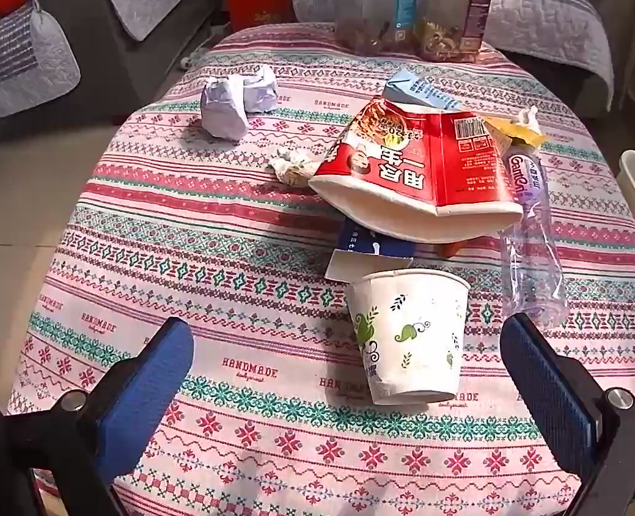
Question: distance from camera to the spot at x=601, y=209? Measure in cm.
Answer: 30.9 cm.

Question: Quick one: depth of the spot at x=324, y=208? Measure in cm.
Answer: 33.2 cm.

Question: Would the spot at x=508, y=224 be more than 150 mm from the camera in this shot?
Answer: Yes.

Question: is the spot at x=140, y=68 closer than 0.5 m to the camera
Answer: No.

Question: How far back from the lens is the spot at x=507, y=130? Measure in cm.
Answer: 33.5 cm.

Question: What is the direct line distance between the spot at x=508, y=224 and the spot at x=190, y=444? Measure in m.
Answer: 0.273 m.

